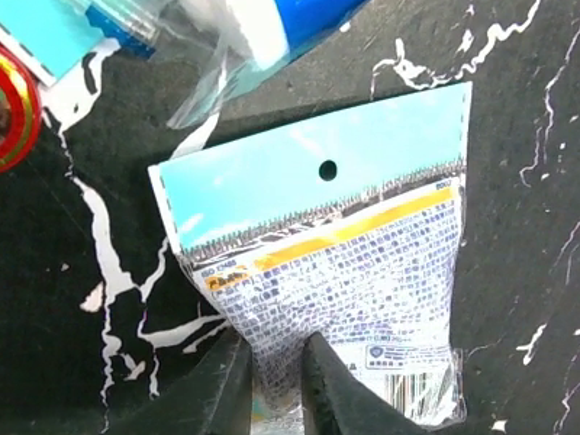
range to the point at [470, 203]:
15.6 centimetres
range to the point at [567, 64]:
15.0 centimetres
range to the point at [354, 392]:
9.6 centimetres
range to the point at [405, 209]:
14.0 centimetres
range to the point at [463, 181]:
14.8 centimetres
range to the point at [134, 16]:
10.1 centimetres
